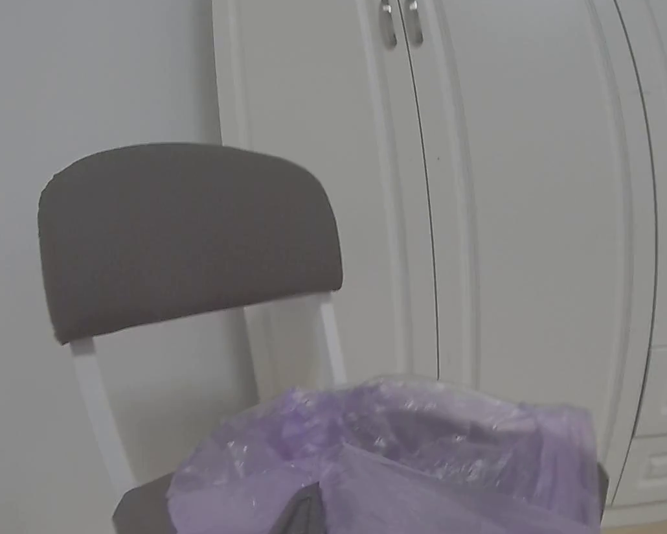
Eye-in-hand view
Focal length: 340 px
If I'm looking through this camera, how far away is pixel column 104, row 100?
~555 mm
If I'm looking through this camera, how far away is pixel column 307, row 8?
~592 mm
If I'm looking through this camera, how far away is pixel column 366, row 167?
~594 mm
